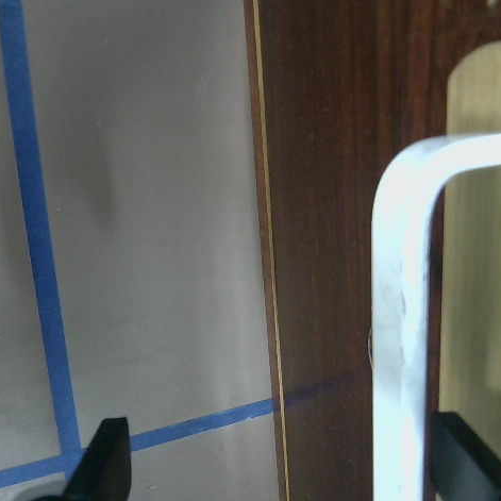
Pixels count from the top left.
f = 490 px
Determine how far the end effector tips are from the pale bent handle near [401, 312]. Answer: 2.6 inches.
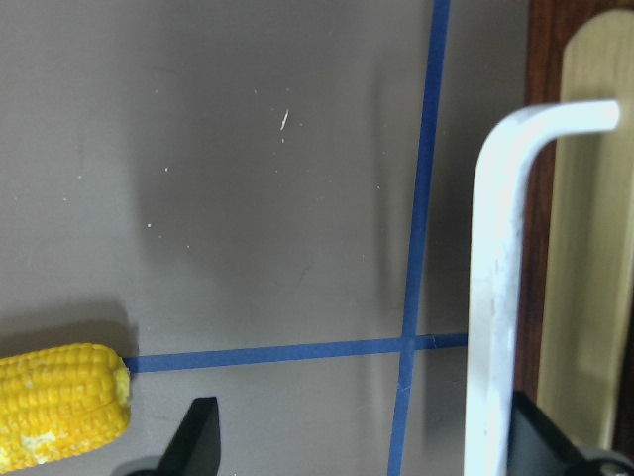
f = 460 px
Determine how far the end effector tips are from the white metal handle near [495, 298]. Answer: 2.6 inches.
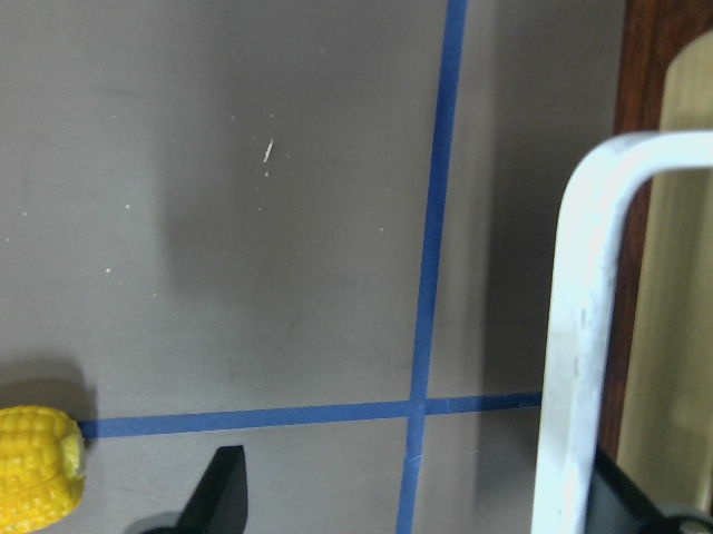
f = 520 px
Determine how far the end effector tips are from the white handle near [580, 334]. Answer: 2.6 inches.
